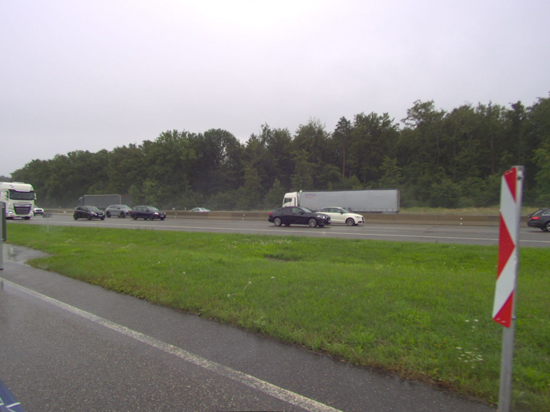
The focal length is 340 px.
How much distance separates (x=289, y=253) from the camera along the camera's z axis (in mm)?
11769

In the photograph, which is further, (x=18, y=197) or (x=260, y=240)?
(x=18, y=197)

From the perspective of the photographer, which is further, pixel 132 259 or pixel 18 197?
pixel 18 197

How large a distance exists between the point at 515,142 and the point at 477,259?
81606mm

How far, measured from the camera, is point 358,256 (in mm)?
10869

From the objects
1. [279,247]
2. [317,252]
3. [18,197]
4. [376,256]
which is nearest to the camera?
[376,256]

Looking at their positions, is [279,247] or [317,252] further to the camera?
[279,247]

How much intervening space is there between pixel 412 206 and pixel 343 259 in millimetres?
37656

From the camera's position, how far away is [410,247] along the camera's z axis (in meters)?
11.6

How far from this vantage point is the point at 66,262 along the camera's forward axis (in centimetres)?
922

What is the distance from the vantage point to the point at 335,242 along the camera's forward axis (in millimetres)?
12905

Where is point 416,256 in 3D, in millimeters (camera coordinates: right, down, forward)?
(4158, 1443, 10333)

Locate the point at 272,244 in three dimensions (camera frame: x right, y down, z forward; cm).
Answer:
(-11, 142, 1304)

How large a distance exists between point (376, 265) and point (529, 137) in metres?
93.9

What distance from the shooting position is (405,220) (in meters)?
30.7

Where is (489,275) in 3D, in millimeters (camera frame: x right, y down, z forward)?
(4568, 1438, 7582)

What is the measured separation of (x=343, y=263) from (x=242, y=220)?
28760 millimetres

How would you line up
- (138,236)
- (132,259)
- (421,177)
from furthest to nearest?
(421,177), (138,236), (132,259)

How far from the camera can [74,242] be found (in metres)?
15.6

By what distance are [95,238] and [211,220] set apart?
2299 cm

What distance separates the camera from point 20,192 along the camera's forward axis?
1413 inches

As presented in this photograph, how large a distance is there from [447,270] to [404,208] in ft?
124

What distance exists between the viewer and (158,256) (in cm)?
1009
